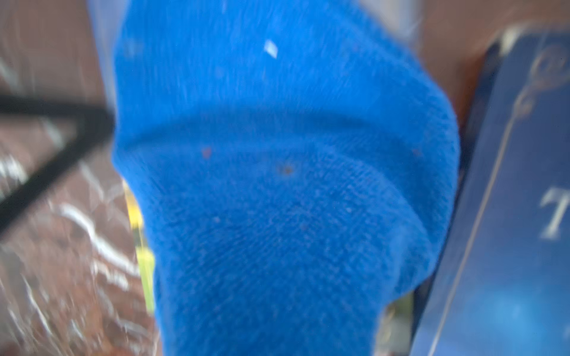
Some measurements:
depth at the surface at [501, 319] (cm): 8.0
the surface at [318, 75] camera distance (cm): 7.9
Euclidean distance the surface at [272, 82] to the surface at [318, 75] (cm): 1.9
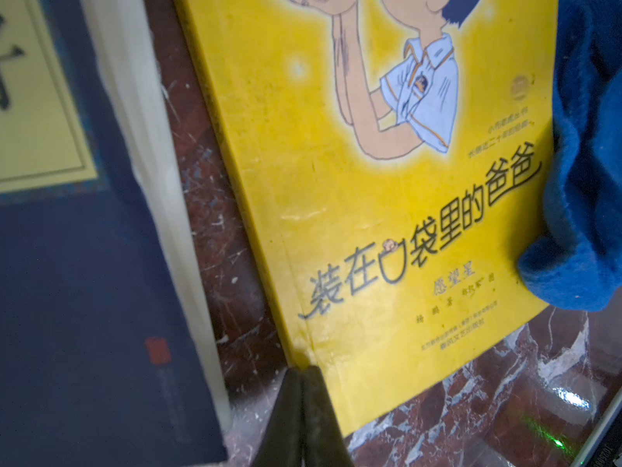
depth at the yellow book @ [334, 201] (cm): 9.4
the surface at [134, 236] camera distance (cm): 7.1
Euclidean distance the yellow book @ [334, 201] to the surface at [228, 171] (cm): 3.8
